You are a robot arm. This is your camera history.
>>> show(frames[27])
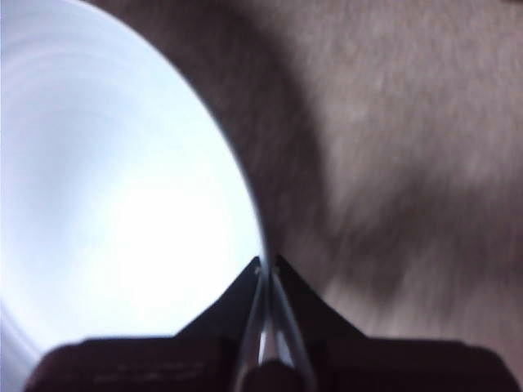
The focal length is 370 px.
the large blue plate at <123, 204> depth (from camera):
16.7 cm
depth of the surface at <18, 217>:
18.8 cm
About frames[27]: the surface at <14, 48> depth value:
16.2 cm
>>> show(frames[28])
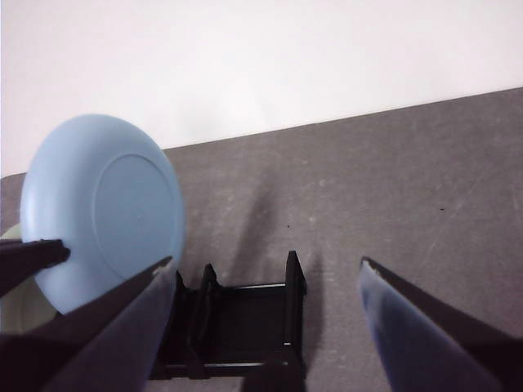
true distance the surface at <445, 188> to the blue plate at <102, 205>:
48.0 cm
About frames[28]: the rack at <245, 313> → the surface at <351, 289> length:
14.2 cm
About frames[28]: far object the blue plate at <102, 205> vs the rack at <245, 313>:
the rack
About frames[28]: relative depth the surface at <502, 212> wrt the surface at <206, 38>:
-19.4 cm
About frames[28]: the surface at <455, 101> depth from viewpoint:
72.0 cm
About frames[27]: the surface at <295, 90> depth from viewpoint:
13.5 cm
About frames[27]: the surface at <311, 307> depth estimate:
9.3 cm
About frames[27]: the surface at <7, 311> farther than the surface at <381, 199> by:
7.4 cm
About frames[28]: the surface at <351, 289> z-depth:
47.6 cm
